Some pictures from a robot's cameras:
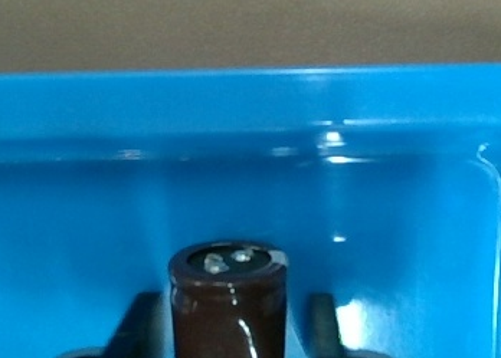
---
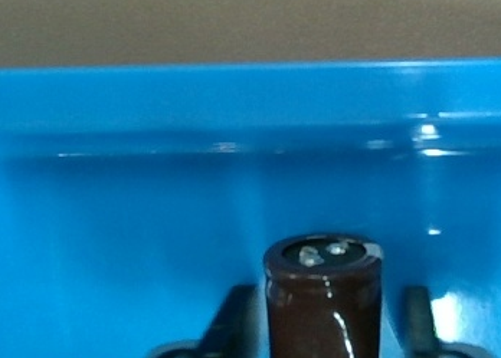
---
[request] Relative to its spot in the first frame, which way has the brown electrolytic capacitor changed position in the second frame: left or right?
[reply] Right
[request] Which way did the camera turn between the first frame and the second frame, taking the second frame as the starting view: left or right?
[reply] Right
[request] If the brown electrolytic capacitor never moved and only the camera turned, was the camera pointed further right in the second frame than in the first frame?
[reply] No
